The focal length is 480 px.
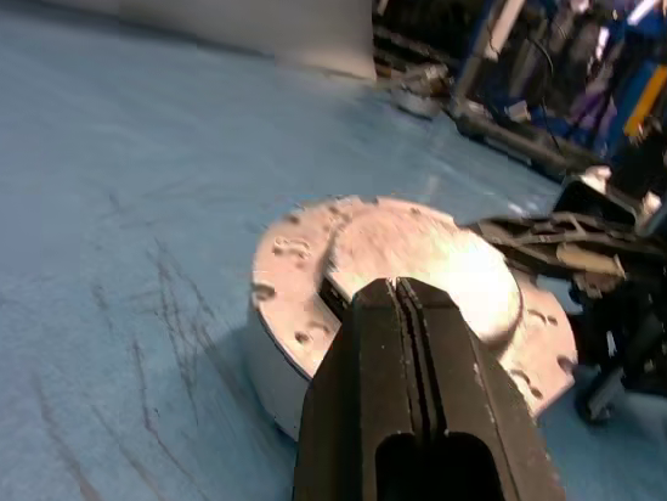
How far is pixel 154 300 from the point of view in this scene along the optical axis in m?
0.158

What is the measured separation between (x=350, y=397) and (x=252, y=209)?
0.189 m

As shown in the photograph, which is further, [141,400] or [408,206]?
[408,206]

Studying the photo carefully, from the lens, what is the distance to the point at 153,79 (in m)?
0.389

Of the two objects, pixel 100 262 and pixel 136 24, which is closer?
pixel 100 262

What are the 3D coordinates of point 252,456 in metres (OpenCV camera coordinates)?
(-0.020, 0.052, 0.120)

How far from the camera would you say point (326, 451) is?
0.060 metres

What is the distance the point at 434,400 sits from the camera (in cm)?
6.3

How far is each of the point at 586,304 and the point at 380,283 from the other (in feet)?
0.425

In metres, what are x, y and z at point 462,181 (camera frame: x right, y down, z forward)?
(0.127, -0.067, 0.468)

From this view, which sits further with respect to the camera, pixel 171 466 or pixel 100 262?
pixel 100 262

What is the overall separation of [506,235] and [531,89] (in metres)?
0.874

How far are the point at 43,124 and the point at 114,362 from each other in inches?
6.72

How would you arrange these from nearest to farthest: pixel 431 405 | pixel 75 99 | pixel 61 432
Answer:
1. pixel 431 405
2. pixel 61 432
3. pixel 75 99

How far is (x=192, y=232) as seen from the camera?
0.203m

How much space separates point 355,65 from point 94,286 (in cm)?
74.7

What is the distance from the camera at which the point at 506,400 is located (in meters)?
0.064

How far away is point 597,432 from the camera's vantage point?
173 mm

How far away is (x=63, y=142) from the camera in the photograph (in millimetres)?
234

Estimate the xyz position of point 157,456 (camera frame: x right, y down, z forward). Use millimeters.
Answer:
(-40, 48, 111)

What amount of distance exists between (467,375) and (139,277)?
5.14 inches

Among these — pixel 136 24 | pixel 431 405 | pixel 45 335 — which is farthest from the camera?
pixel 136 24

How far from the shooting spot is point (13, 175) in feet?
0.635
